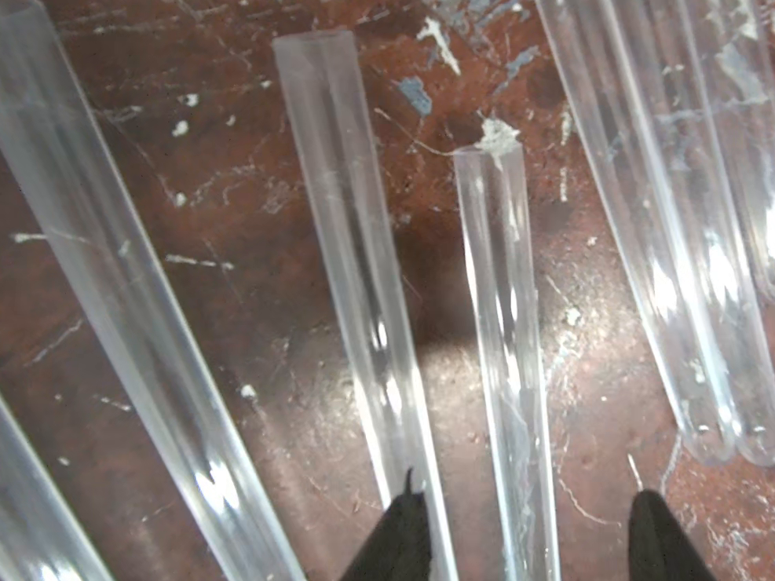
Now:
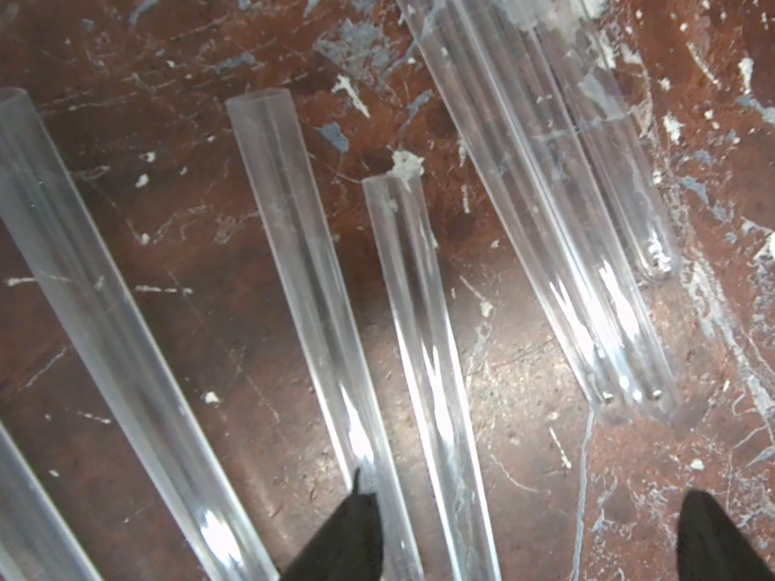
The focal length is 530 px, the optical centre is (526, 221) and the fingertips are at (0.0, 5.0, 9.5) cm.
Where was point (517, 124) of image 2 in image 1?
[641, 98]
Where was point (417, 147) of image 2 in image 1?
[513, 116]
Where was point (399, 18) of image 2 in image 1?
out of view
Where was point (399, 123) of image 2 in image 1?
[494, 85]
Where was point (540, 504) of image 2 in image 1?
[608, 537]
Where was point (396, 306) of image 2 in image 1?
[478, 303]
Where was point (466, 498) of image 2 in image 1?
[529, 525]
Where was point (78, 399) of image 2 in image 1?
[94, 380]
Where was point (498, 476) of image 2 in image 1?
[566, 503]
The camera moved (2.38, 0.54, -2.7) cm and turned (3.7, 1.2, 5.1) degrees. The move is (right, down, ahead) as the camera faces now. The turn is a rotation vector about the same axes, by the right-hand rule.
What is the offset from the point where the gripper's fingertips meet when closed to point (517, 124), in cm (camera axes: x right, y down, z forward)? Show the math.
Match in image 1: (641, 98)
Lens distortion: small
Corrected for the turn = (641, 98) rotated by (-3.7, -1.2, -5.1) degrees = (618, 125)
Shift in x = 618 - 517 = 101 px
Pixels from centre = 618 - 526 = 92 px
Depth = (focal length × move right - pixels from centre × move ahead) / shift = (530 × 2.38 - 92 × (-2.7)) / 101 = (1261.4 - (-248.4)) / 101 = 1509.8 / 101 = 14.9 cm
Right of the camera ≈ -0.3 cm
Down from the camera ≈ -2.6 cm
From the fingertips = (right, down, depth) - fingertips = (-0.3, -2.6, 14.9) - (0.0, 5.0, 9.5) = (-0.3, -7.6, 5.4) cm
Is that point where the fingertips would close? no
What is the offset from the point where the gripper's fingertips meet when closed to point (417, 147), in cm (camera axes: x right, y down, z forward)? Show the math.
Match in image 1: (513, 116)
Lens distortion: small
Corrected for the turn = (513, 116) rotated by (-3.7, -1.2, -5.1) degrees = (494, 153)
Shift in x = 494 - 417 = 77 px
Pixels from centre = 494 - 526 = -32 px
Depth = (focal length × move right - pixels from centre × move ahead) / shift = (530 × 2.38 - (-32) × (-2.7)) / 77 = (1261.4 - 86.4) / 77 = 1175 / 77 = 15.3 cm
Right of the camera = (x - centre x) × depth / focal length = (417 - 526) × 15.3 / 530 = -3.1 cm
Down from the camera = (y - centre y) × depth / focal length = (147 - 221) × 15.3 / 530 = -2.1 cm
From the fingertips = (right, down, depth) - fingertips = (-3.1, -2.1, 15.3) - (0.0, 5.0, 9.5) = (-3.1, -7.1, 5.8) cm
Is that point where the fingertips would close? no
